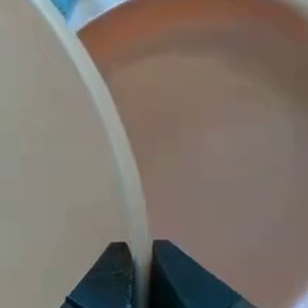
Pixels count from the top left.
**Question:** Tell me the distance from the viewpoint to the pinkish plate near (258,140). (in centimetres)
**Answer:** 20.8 cm.

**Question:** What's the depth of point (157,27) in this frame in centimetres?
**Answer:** 25.4 cm.

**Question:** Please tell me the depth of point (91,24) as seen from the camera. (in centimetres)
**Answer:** 26.3 cm.

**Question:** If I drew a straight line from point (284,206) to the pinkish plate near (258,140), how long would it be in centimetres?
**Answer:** 3.2 cm.

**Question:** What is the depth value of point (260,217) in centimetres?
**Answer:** 19.5 cm.

